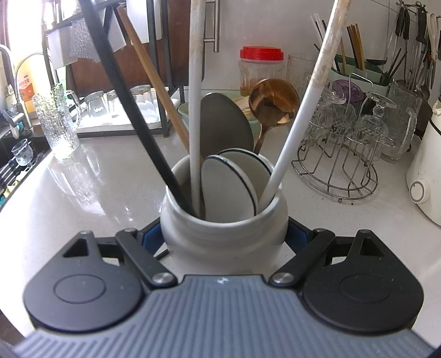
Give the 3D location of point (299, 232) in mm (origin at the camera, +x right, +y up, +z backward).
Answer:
(40, -33, -100)

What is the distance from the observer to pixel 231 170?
0.094m

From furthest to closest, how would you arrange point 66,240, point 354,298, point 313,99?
1. point 66,240
2. point 313,99
3. point 354,298

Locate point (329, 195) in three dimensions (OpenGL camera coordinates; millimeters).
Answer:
(157, -38, -271)

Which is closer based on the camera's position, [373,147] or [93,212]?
[93,212]

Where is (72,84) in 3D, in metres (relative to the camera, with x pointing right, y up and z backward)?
(-0.401, 0.226, -0.397)

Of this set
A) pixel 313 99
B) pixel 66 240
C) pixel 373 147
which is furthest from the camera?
pixel 373 147

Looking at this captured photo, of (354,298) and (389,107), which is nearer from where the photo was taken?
(354,298)

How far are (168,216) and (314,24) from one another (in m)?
0.411

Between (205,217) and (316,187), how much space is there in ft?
0.769

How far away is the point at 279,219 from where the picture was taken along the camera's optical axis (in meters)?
0.098

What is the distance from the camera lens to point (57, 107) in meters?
0.316

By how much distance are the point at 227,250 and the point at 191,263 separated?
0.072 feet

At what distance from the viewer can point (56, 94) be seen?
0.307 m

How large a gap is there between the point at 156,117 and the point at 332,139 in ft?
1.265

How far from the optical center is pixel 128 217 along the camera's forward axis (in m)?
0.245

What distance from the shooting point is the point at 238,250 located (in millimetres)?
89

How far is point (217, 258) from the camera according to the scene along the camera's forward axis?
0.293 ft

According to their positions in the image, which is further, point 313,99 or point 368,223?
point 368,223

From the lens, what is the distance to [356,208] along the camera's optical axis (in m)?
0.250

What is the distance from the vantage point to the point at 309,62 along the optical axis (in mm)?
394

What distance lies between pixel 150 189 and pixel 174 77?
258mm

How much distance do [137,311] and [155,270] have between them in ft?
0.063
